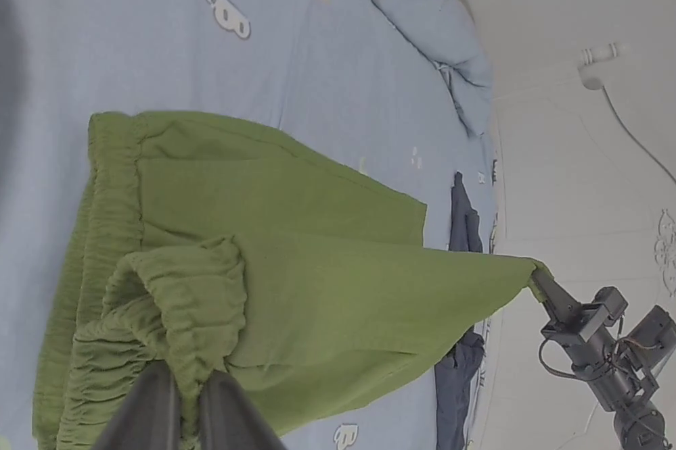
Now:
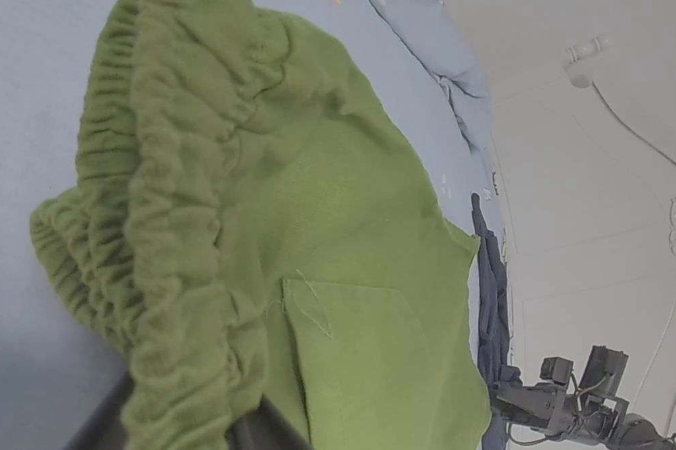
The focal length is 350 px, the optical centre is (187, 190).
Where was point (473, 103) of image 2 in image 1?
[473, 91]
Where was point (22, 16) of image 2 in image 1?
[97, 26]
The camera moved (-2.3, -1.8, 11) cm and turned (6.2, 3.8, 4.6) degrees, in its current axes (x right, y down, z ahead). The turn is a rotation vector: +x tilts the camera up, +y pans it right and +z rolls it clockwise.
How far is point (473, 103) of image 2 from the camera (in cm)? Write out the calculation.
Match in image 1: (473, 91)
Lens distortion: too large to triangulate
Depth ≈ 66.6 cm
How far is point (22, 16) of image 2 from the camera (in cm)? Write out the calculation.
Match in image 1: (97, 26)
Lens distortion: too large to triangulate
Depth ≈ 10.5 cm
